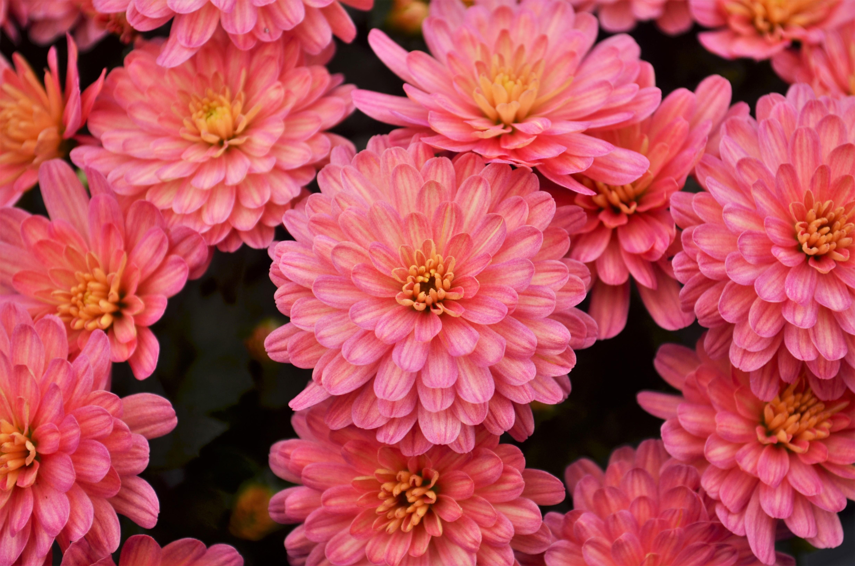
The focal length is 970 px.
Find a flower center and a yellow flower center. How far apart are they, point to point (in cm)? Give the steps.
Flower center: pixel (796, 418), depth ≈ 17.9 cm
Yellow flower center: pixel (219, 115), depth ≈ 19.2 cm
Gap across the image ≈ 12.4 cm
Depth gap = 19.2 - 17.9 = 1.3 cm
Total distance = √(gap across the image² + depth gap²) = √(12.4² + 1.3²) = 12.5 cm
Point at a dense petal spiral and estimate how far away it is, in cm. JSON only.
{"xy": [429, 295], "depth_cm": 16.9}
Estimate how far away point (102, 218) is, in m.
0.183
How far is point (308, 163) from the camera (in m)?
0.188
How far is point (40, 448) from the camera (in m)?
0.166
